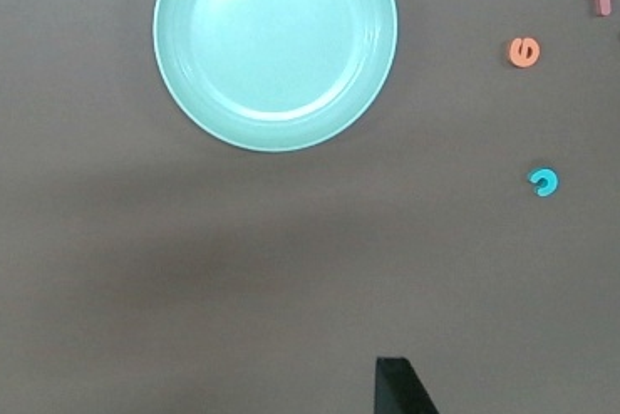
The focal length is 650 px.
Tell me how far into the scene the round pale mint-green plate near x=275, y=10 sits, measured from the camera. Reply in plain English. Somewhere near 53.9 centimetres.
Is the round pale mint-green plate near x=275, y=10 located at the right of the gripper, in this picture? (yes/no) yes
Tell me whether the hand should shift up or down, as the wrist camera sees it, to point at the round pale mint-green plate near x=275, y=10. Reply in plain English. The gripper should go up.
